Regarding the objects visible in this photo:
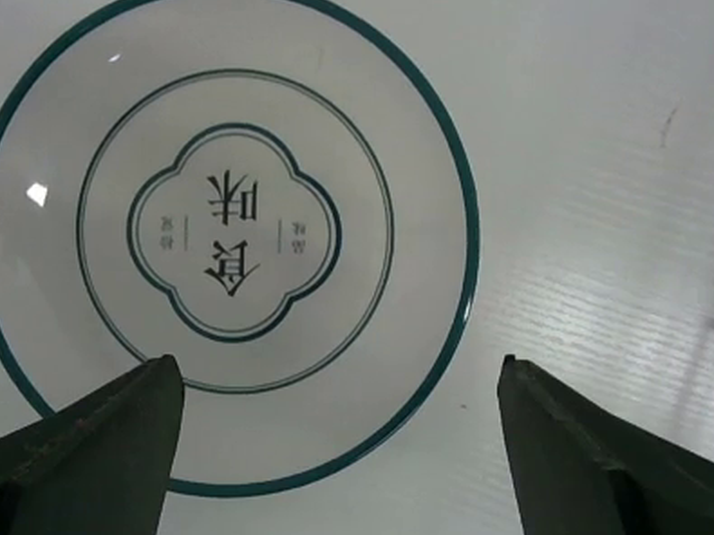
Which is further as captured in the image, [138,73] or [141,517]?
[138,73]

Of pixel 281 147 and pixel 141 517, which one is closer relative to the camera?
pixel 141 517

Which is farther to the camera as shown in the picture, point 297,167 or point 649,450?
point 297,167

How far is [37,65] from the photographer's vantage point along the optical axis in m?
0.267

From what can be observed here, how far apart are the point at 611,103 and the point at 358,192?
0.316 ft

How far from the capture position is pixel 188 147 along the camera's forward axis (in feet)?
0.869

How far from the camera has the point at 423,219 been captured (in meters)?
0.257

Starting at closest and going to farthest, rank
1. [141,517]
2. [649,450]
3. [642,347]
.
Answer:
[649,450], [141,517], [642,347]

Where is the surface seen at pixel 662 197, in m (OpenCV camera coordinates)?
(0.109, -0.025, 0.252)

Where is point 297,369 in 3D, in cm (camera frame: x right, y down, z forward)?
(-2.2, 3.8, 26.1)

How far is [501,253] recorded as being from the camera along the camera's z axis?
0.257 meters

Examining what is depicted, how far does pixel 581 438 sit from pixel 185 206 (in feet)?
0.652

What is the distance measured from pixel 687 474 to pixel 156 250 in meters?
0.218

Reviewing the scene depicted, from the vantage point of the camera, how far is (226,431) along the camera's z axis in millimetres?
262

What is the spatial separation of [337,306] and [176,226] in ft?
0.220

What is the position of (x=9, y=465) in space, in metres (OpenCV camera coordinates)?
(-0.044, 0.025, 0.088)

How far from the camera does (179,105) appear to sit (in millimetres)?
265

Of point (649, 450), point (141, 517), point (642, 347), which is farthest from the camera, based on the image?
point (642, 347)

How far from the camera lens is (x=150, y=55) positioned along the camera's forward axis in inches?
10.47

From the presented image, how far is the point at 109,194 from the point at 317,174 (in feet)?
0.259

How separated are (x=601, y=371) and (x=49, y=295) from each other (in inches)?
8.13

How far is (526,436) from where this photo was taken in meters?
0.126

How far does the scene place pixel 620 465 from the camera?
85 millimetres
